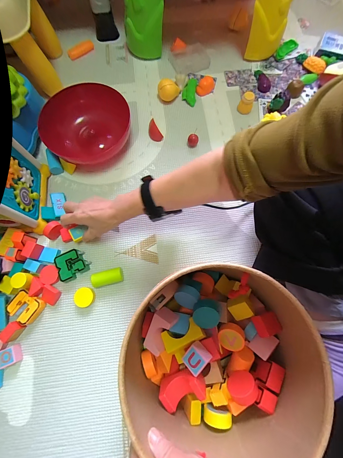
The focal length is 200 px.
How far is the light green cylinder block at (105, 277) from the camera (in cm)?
42.3
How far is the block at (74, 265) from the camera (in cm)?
43.4
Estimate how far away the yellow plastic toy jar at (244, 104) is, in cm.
52.8
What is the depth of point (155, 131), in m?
0.51
